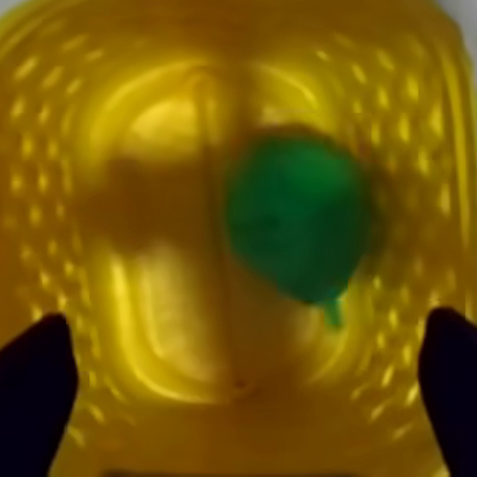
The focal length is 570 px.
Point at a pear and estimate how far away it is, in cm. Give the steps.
Pixel: (301, 216)
Edges: (234, 171), (365, 254)
Apparent size = √((365 - 234)² + (254 - 171)²) = 155 px
True size ≈ 7.4 cm
Depth = focal length · true size / apparent size = 570 · 7.4 / 155 = 27.2 cm
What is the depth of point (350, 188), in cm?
26.2
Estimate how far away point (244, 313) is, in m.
0.286
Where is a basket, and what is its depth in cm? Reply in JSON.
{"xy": [11, 146], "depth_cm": 20.2}
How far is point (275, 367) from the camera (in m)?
0.290
